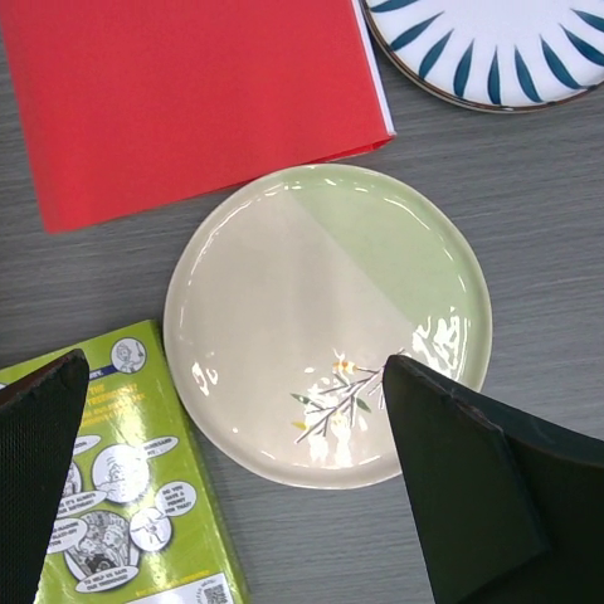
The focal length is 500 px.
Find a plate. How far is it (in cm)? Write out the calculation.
Pixel: (324, 271)
Edge pixels: (211, 440), (434, 207)
Size in the image = sqrt((434 - 211)^2 + (440 - 207)^2) = 323 px
Actual size: about 21.0 cm
Depth = focal length * actual size / size in the image = 500 * 21.0 / 323 = 32.5 cm
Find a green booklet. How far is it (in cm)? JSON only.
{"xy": [140, 535], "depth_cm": 30.8}
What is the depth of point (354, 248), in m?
0.328
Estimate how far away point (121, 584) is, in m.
0.308
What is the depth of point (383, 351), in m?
0.324
